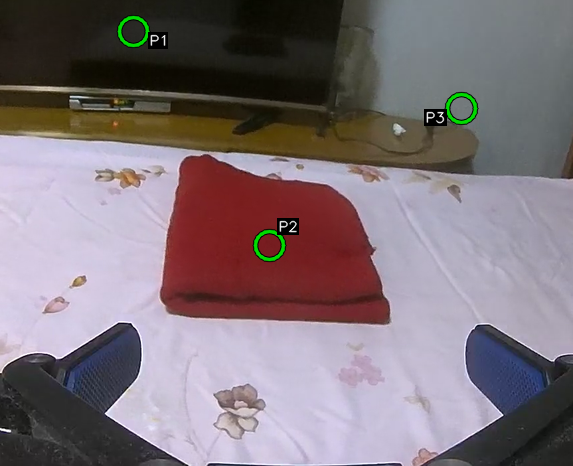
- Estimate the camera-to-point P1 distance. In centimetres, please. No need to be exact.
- 109 cm
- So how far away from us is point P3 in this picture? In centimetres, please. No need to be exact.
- 152 cm
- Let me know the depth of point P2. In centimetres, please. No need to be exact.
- 51 cm
